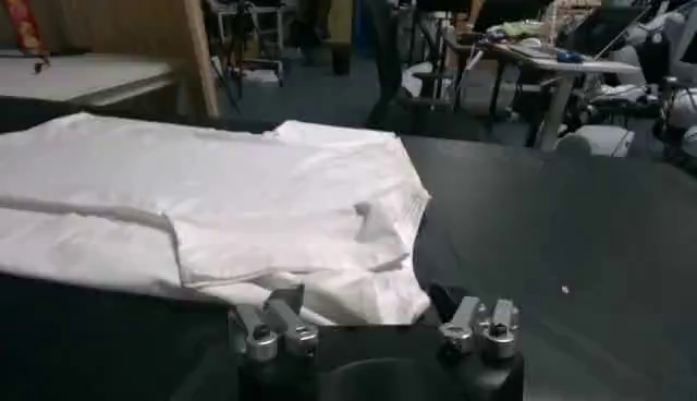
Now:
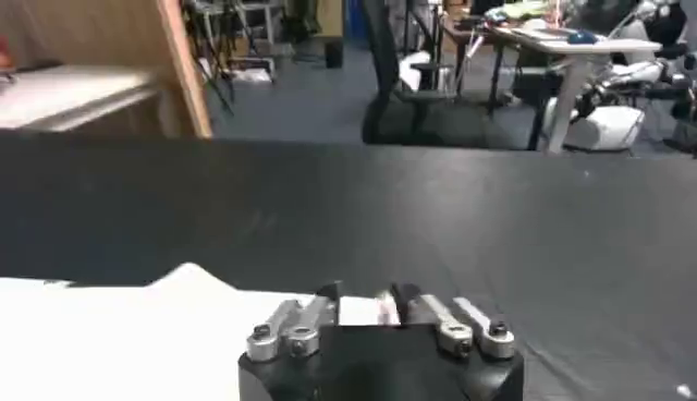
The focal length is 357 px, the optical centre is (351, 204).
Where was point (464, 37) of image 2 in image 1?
[465, 51]
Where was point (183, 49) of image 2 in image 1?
[203, 40]
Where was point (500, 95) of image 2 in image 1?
[500, 110]
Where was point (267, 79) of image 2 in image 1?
[275, 80]
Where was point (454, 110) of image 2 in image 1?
[453, 119]
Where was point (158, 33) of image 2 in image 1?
[179, 28]
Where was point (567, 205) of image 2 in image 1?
[519, 182]
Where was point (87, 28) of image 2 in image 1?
[114, 20]
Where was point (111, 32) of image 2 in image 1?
[136, 24]
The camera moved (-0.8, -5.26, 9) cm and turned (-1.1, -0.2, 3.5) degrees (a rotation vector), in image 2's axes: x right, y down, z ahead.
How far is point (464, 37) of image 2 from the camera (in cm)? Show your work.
In image 1: (465, 51)
Lens distortion: small
Corrected for the turn = (465, 51) rotated by (1.1, 0.2, -3.5) degrees = (458, 36)
Disparity in x = 458 − 464 = -6 px, too small to triangulate
Depth ≈ 192.8 cm
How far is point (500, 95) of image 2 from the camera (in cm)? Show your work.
In image 1: (500, 110)
Lens distortion: small
Corrected for the turn = (500, 110) rotated by (1.1, 0.2, -3.5) degrees = (496, 93)
Disparity in x = 496 − 500 = -4 px, too small to triangulate
Depth ≈ 347.2 cm
